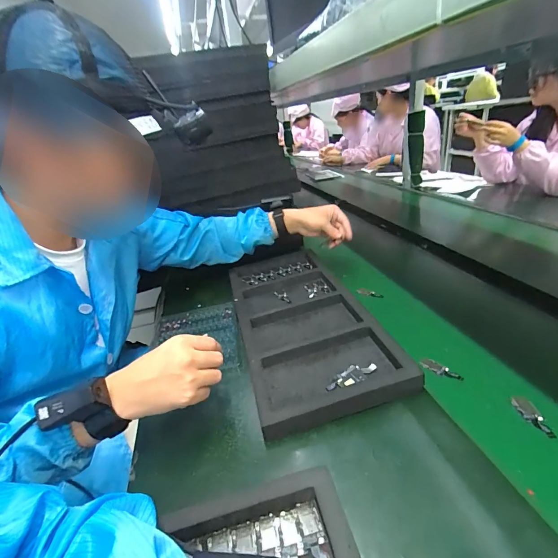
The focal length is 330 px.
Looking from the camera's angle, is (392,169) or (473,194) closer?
(473,194)

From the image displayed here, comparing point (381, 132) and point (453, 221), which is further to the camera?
point (381, 132)

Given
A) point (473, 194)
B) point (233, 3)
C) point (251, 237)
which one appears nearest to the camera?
point (251, 237)

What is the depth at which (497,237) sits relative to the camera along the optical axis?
103.5 centimetres

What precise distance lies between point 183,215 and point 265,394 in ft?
1.520

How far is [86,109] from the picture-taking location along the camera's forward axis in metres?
0.382

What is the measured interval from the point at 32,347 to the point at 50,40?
1.243 ft

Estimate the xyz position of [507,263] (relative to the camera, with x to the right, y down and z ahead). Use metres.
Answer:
(0.711, -0.048, 1.016)

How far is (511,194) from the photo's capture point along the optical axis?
131.2 centimetres

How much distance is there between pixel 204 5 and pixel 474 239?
2.226 m

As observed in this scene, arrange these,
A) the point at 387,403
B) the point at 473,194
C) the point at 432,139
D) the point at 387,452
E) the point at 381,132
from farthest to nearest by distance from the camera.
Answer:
the point at 381,132 > the point at 432,139 > the point at 473,194 > the point at 387,403 > the point at 387,452

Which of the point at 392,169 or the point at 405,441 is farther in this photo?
the point at 392,169

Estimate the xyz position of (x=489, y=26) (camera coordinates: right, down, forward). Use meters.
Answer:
(0.540, -0.647, 0.839)

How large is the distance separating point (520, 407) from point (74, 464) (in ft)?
1.753

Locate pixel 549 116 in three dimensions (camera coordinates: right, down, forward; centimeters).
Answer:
(106.7, -64.1, 129.0)

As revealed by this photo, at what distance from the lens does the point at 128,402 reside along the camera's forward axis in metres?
0.375

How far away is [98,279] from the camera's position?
0.572 metres

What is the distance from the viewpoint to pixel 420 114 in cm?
134.9

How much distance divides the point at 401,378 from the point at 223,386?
0.270 meters

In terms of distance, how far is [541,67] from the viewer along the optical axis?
3.448 feet

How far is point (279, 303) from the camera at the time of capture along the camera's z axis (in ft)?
2.220

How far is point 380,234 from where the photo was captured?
3.452 feet

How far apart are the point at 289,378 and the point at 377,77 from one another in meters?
1.423
